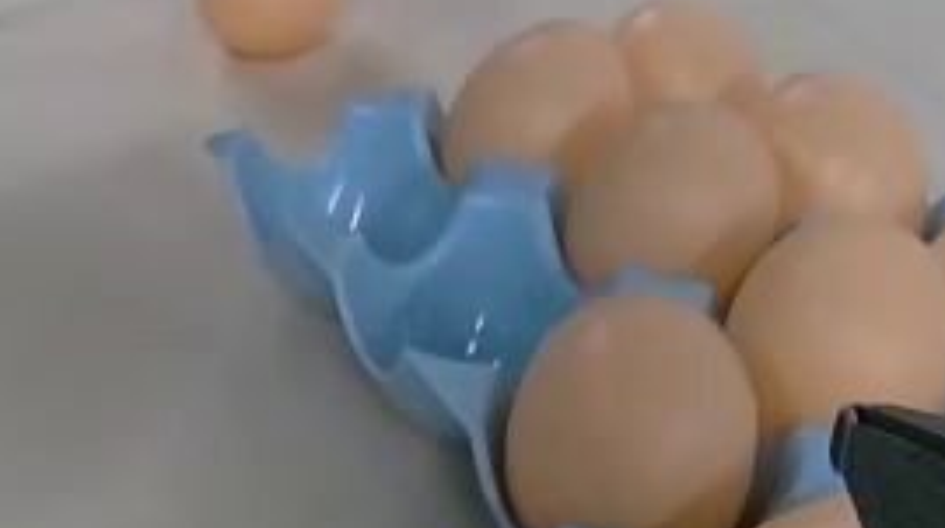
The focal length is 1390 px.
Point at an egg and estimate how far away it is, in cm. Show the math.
Pixel: (631, 403)
Edge pixels: (513, 401), (755, 443)
Size in the image = √((755 − 513)² + (443 − 401)²) = 246 px
True size ≈ 4.0 cm
Distance from the camera = focal length × true size ÷ size in the image = 1390 × 4.0 ÷ 246 = 22.6 cm
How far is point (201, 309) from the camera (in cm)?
30.6
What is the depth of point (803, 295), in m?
0.25
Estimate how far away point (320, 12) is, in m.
0.39
